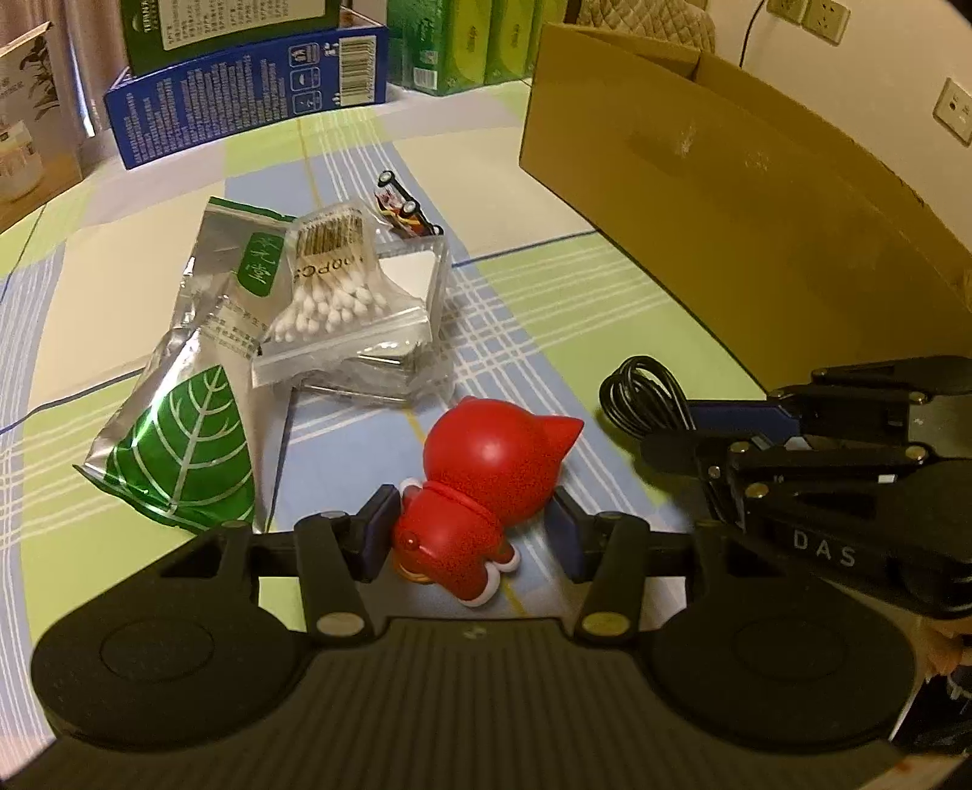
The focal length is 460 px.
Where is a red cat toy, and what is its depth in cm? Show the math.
Location: (491, 459)
Edge pixels: (434, 582), (514, 405)
Size in pixels = sqrt((514 - 434)^2 + (582 - 405)^2) = 194 px
Actual size: about 6.0 cm
Depth = focal length * actual size / size in pixels = 460 * 6.0 / 194 = 14.2 cm
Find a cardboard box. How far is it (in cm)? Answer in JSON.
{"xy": [791, 242], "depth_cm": 18.0}
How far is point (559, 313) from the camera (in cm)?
25.1
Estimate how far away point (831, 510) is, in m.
0.091
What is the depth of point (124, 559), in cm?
14.0
